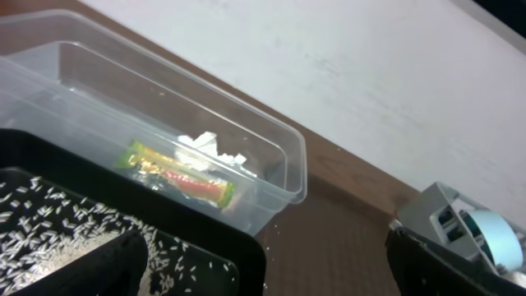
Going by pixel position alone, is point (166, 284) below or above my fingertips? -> Below
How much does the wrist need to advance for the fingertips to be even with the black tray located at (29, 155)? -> 5.7 in
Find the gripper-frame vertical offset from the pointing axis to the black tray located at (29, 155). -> Down 1.6 in
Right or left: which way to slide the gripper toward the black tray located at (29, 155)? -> Left
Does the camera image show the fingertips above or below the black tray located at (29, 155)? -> Below
